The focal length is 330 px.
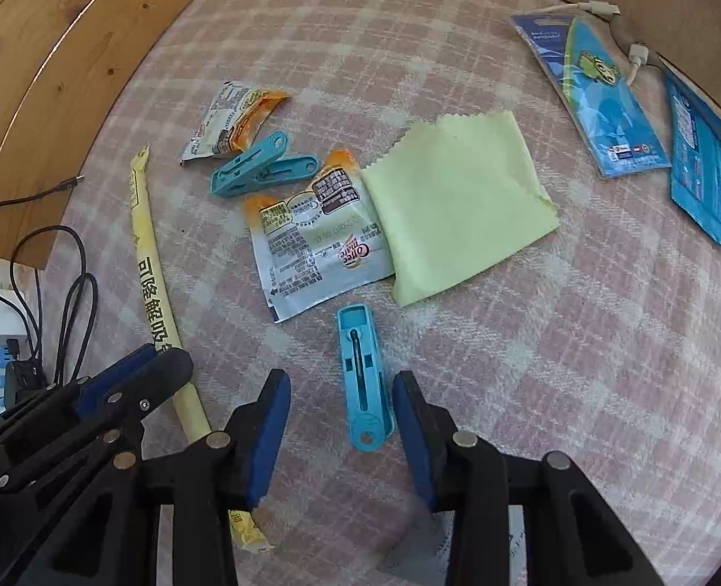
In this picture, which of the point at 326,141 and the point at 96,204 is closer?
the point at 326,141

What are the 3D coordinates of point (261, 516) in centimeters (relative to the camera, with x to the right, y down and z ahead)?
(-4.9, 11.6, 13.4)

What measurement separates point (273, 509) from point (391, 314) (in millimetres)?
114

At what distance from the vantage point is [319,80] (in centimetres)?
15.0

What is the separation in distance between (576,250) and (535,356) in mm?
49

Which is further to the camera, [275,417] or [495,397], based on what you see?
[495,397]

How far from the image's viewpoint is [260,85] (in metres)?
0.158

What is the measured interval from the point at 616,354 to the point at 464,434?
91 millimetres

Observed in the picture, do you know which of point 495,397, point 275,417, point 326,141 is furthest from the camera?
point 326,141

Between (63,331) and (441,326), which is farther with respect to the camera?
(63,331)

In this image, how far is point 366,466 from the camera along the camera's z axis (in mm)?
127

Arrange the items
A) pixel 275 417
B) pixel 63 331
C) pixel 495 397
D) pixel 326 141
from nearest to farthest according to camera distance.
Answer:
pixel 275 417 → pixel 495 397 → pixel 326 141 → pixel 63 331

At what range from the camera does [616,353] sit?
0.358 ft

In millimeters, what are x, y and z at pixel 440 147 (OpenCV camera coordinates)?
(34, -60, 123)

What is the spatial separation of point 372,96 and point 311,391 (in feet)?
0.472

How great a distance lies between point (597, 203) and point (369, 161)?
0.109 m

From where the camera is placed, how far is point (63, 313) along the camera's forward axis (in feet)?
0.561

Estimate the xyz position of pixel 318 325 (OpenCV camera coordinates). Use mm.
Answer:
(-18, 14, 137)

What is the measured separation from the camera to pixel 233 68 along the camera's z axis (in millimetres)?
165

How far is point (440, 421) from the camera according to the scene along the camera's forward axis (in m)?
0.088

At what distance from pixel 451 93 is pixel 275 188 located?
0.100 m

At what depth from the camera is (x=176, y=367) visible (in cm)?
13.1

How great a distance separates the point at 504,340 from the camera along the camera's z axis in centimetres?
12.1
